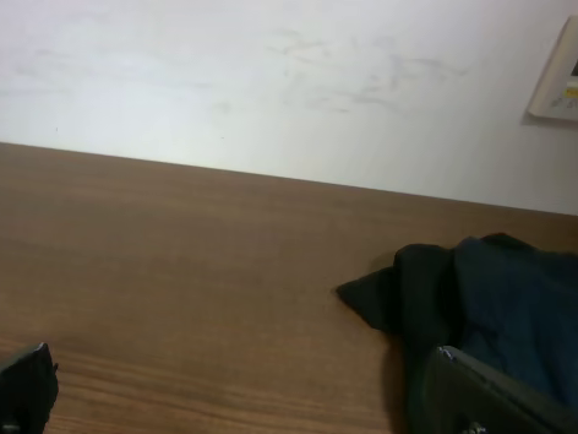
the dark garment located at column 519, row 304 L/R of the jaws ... right
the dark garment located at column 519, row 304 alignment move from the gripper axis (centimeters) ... right 21, down 11
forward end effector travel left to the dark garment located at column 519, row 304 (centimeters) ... 18
